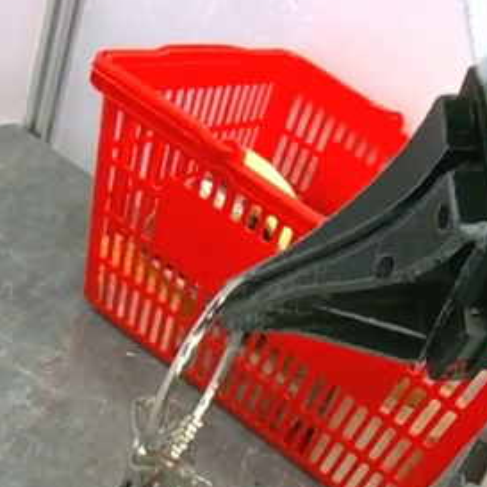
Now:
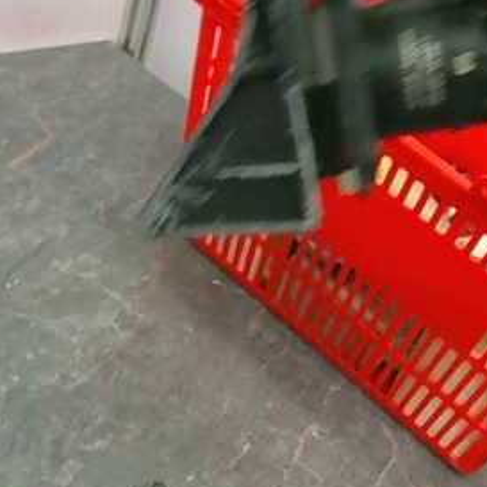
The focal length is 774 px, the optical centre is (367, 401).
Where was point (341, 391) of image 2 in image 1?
[258, 454]
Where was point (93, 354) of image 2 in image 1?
[5, 431]
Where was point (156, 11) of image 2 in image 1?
[61, 94]
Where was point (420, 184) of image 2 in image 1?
hidden
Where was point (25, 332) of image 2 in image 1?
out of view
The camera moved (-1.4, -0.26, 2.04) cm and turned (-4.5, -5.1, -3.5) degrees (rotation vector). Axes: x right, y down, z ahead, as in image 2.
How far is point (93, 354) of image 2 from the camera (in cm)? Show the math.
Match in image 1: (5, 431)
Lens distortion: small
With the camera's turn undone = (5, 431) rotated by (4.5, 5.1, 3.5) degrees = (86, 351)
Shift in x = 86 - 93 = -7 px, too small to triangulate
Depth ≈ 60.5 cm
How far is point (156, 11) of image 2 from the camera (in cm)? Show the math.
Match in image 1: (61, 94)
Lens distortion: small
With the camera's turn undone = (61, 94) rotated by (4.5, 5.1, 3.5) degrees = (150, 15)
Shift in x = 150 - 156 = -6 px, too small to triangulate
Depth ≈ 96.9 cm
